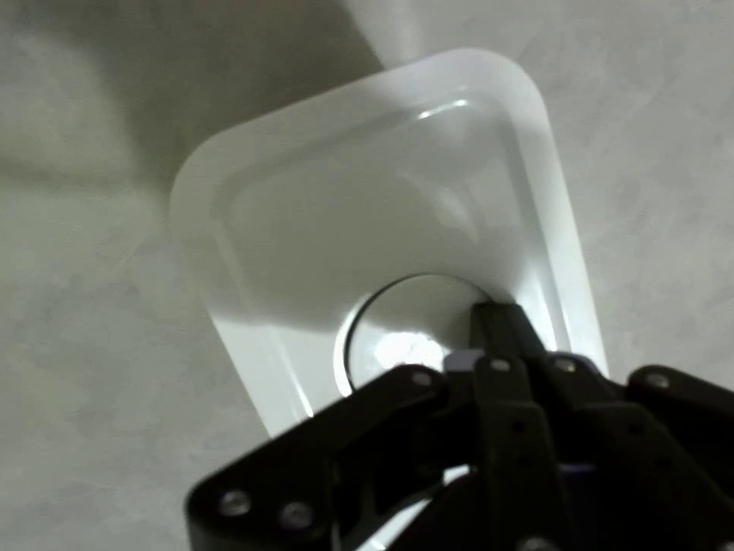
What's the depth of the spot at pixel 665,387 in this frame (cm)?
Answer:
Roughly 11.3 centimeters.
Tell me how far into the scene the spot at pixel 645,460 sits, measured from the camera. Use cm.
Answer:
Roughly 8.6 centimeters.
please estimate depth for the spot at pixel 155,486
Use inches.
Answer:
Roughly 14.3 inches.
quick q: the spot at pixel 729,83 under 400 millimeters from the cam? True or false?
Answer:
True.
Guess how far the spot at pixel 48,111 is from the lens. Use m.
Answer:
Roughly 0.289 meters.
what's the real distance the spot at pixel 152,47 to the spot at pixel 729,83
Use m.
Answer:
Roughly 0.320 meters.
